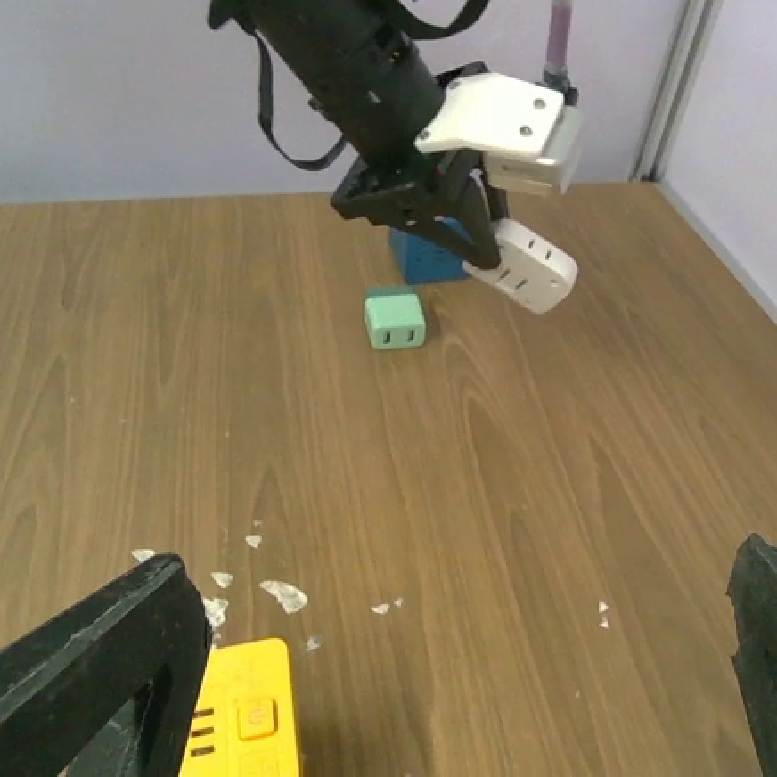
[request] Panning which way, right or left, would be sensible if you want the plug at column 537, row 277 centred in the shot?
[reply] Right.
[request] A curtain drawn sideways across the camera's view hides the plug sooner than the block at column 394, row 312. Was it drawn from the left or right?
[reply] Right.
